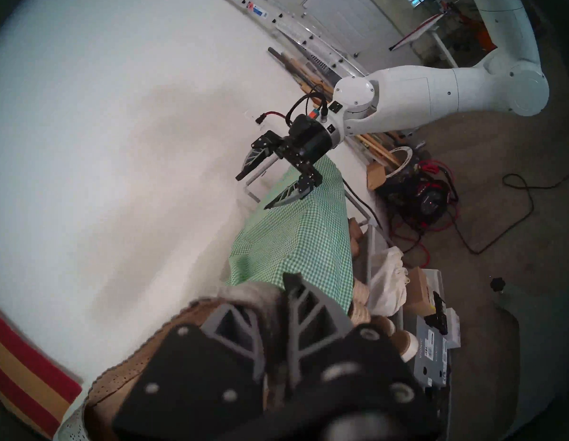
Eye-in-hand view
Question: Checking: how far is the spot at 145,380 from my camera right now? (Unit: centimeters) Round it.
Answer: about 6 centimeters

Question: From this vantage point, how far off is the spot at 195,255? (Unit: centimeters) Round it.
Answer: about 62 centimeters

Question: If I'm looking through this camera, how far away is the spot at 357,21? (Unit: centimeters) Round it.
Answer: about 304 centimeters

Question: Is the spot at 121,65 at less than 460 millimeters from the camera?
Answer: no

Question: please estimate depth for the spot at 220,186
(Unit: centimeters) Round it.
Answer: about 78 centimeters

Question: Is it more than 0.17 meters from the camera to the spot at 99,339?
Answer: yes

